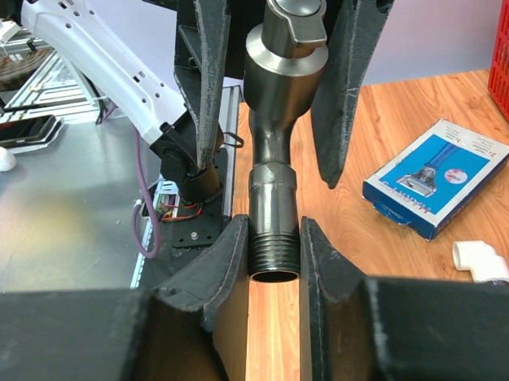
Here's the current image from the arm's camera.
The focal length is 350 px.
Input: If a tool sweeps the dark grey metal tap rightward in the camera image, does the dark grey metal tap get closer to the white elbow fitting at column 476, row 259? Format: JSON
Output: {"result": "yes"}
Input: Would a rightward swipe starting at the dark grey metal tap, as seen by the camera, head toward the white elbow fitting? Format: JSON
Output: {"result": "yes"}
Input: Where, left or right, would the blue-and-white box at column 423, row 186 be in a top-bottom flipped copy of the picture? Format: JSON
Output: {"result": "right"}
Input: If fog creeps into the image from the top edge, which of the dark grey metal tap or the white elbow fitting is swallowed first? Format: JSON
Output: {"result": "the dark grey metal tap"}
